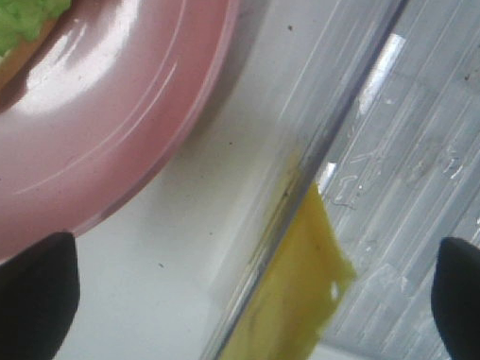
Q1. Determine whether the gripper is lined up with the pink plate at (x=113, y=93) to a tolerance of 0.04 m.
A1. nope

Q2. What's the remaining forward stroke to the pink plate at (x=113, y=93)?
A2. 2.1 in

